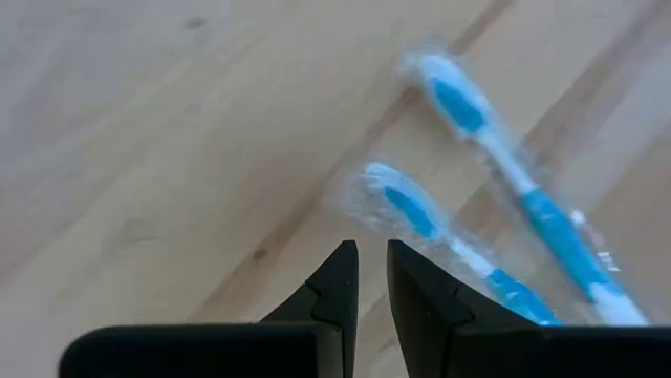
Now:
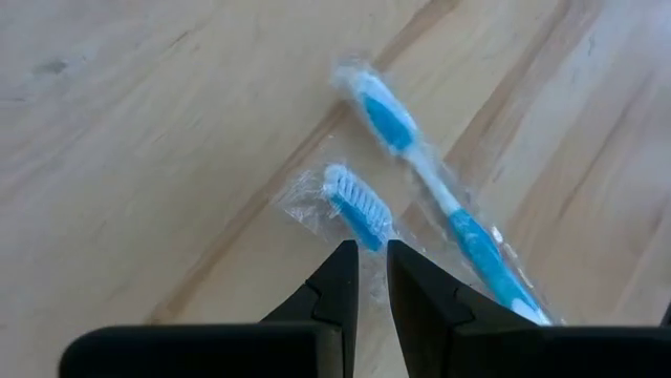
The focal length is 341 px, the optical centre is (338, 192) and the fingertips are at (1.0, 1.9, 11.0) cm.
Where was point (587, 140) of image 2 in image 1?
out of view
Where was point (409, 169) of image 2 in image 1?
[480, 151]
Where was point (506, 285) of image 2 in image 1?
[584, 268]
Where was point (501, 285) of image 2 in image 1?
[578, 268]
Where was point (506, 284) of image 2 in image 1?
[584, 267]
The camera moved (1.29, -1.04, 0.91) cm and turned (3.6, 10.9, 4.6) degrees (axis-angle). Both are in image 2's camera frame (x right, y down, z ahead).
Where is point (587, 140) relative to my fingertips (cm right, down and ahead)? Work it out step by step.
In image 1: out of view, so can't triangulate
Depth by eye ≈ 16.8 cm
Right of the camera ≈ 12.5 cm
Down from the camera ≈ -2.6 cm
From the fingertips = (right, down, depth) - fingertips = (12.5, -2.6, 16.8) - (1.0, 1.9, 11.0) = (11.5, -4.5, 5.8) cm
If I closed now, would that point be between the fingertips? no
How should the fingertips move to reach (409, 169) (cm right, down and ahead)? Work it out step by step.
In image 1: (480, 151)
Lens distortion: small
Corrected for the turn = (480, 151) rotated by (-3.6, -10.9, -4.6) degrees = (405, 166)
Shift in x = 405 - 409 = -4 px, too small to triangulate
Depth by eye ≈ 12.9 cm
Right of the camera = (x - centre x) × depth / focal length = (409 - 338) × 12.9 / 341 = 2.7 cm
Down from the camera = (y - centre y) × depth / focal length = (169 - 192) × 12.9 / 341 = -0.9 cm
From the fingertips = (right, down, depth) - fingertips = (2.7, -0.9, 12.9) - (1.0, 1.9, 11.0) = (1.7, -2.8, 1.9) cm
If I closed now, would that point be between the fingertips? no
